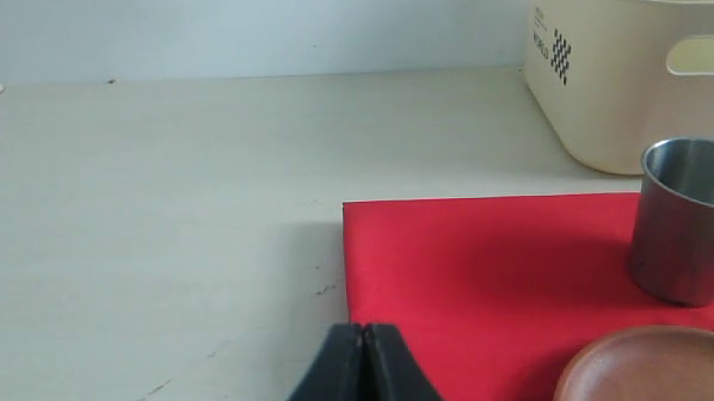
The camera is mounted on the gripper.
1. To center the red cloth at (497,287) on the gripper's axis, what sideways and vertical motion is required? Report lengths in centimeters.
right by 8.3 centimeters / down by 10.1 centimeters
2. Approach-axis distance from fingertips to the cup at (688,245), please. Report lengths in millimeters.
196 millimeters
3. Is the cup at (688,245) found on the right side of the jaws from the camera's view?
yes
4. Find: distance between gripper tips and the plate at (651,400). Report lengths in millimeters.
226 millimeters
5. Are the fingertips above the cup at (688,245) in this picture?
no
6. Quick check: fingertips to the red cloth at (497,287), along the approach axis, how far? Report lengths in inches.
8.8 inches
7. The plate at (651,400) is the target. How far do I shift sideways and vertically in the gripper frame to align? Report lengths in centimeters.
right by 13.9 centimeters / down by 11.6 centimeters
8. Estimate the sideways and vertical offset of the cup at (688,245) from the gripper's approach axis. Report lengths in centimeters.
right by 17.7 centimeters / down by 6.0 centimeters
